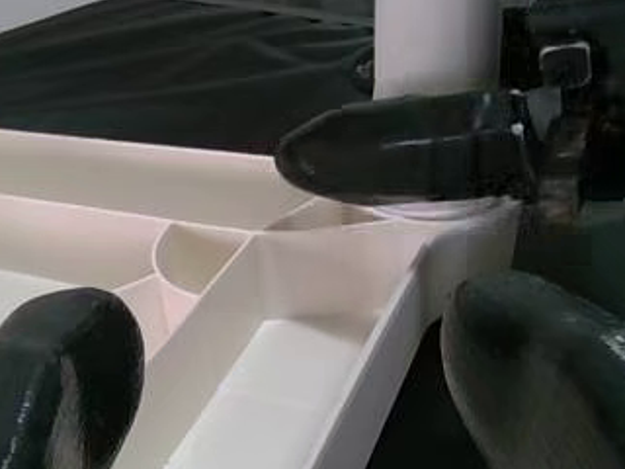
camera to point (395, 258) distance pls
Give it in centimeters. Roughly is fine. 23 centimeters
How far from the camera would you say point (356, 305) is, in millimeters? 242 millimeters
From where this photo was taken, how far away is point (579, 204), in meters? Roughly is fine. 0.21 meters
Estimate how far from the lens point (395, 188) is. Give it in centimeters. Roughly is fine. 22 centimeters
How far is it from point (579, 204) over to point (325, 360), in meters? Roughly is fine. 0.08 meters
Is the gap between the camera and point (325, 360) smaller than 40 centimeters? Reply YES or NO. YES
